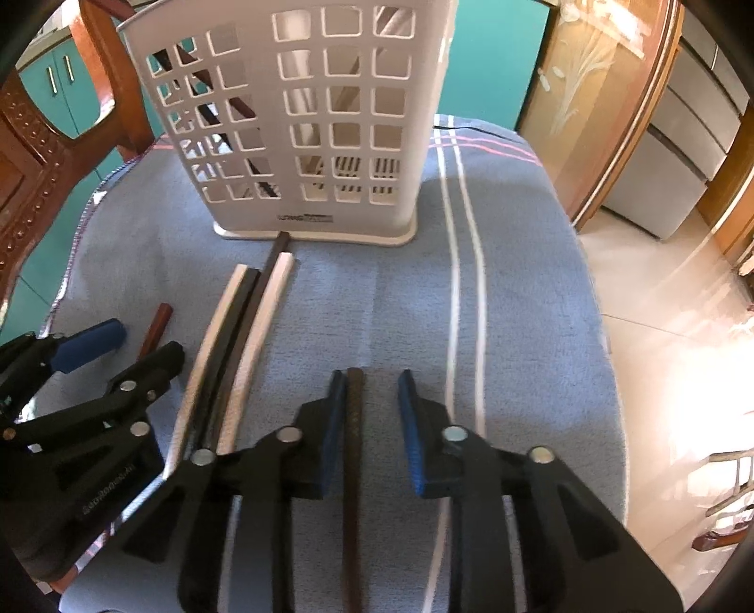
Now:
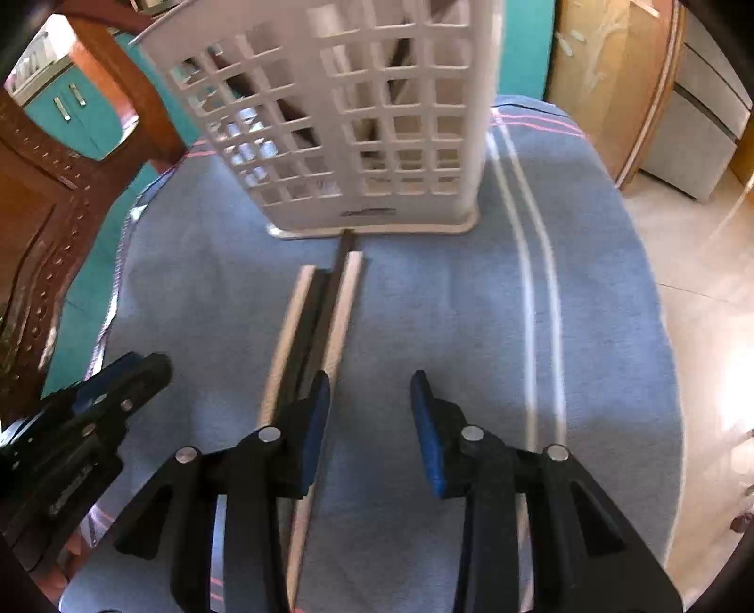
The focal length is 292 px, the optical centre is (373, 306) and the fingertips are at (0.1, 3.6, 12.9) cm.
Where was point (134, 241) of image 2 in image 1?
[90, 226]
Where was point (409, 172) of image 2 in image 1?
[346, 179]
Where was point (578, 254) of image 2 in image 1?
[512, 272]
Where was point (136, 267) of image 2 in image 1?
[88, 252]
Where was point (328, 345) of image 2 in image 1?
[249, 343]
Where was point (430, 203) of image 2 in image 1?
[366, 212]
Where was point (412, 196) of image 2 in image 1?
[348, 204]
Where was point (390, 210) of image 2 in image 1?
[327, 216]
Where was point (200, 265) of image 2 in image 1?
[144, 257]
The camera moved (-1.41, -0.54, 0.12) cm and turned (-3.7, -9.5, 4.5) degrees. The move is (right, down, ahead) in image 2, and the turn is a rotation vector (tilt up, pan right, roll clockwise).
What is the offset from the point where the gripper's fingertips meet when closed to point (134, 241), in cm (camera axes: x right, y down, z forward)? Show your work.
In image 1: (90, 226)
Lens distortion: too large to triangulate
Depth by eye ~ 17.5 cm
Right of the camera ~ -19.7 cm
Down from the camera ~ -5.4 cm
From the fingertips = (right, down, depth) - fingertips = (-19.7, -5.4, 17.5) - (0.1, 3.6, 12.9) = (-19.8, -9.0, 4.6) cm
Would closing now pinch that exact spot? no
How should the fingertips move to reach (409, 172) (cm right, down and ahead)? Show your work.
In image 1: (346, 179)
Lens distortion: too large to triangulate
Depth by eye ~ 12.6 cm
Right of the camera ~ 1.7 cm
Down from the camera ~ -6.3 cm
From the fingertips = (right, down, depth) - fingertips = (1.7, -6.3, 12.6) - (0.1, 3.6, 12.9) = (1.6, -9.9, -0.3) cm
Would closing now pinch that exact spot? no
